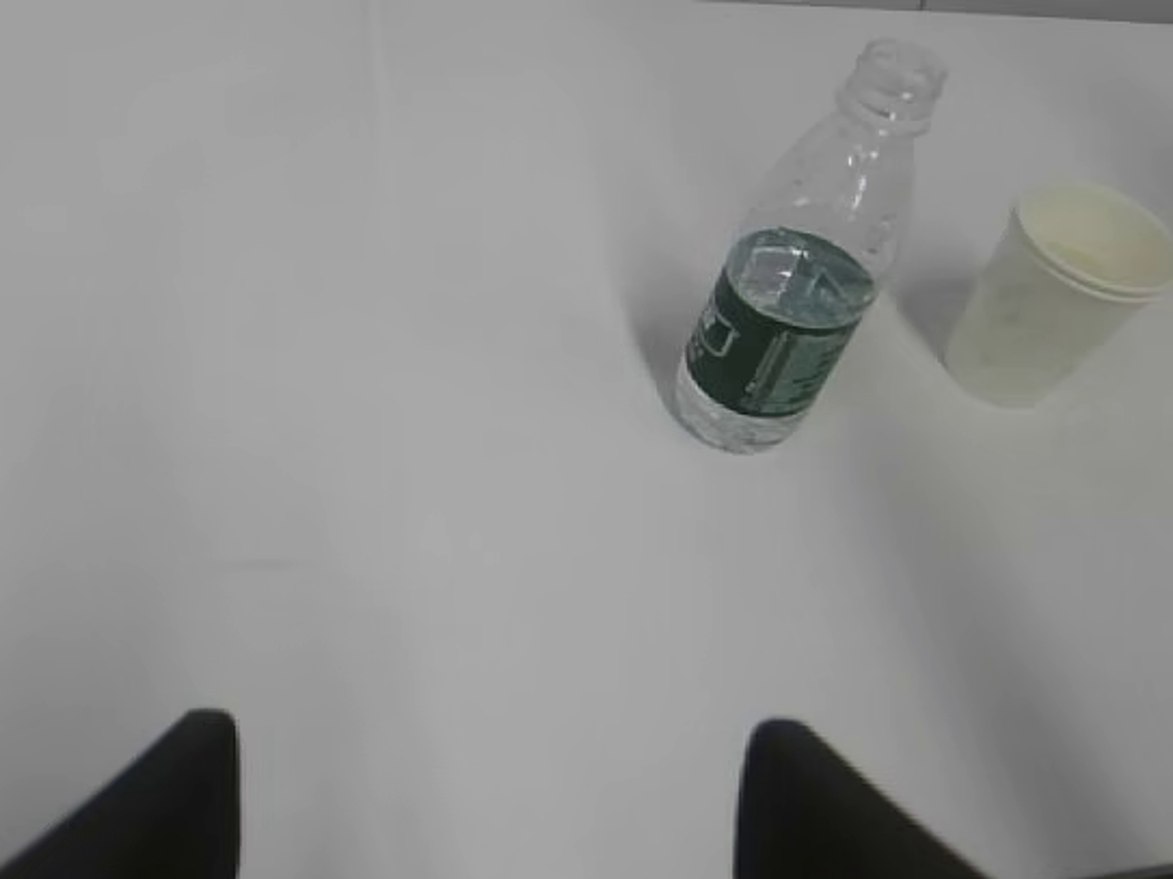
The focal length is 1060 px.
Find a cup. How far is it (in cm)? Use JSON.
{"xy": [1057, 292], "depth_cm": 44.7}
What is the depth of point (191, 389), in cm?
43.0
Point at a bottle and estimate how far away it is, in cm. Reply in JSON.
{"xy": [793, 268], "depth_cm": 38.6}
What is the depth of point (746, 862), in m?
0.118
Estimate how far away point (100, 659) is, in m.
0.351
